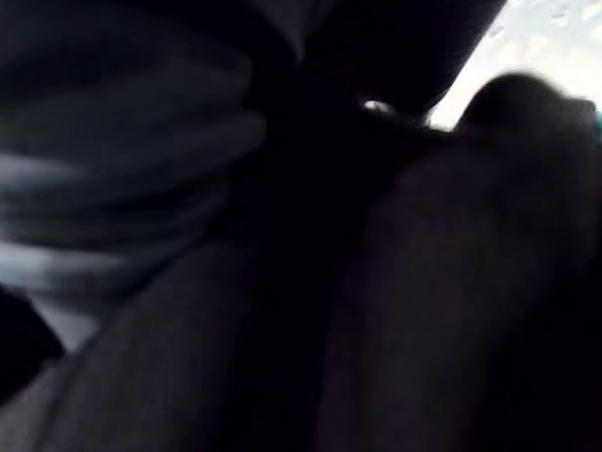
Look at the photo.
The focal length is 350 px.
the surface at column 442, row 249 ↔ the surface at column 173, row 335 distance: 4.5 centimetres
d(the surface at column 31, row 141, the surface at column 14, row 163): 0.5 centimetres
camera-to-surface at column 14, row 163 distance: 6.4 centimetres
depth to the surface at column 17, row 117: 6.2 centimetres
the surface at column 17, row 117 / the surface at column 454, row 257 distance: 7.6 centimetres
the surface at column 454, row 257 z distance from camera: 5.2 centimetres
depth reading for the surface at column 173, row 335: 5.6 centimetres
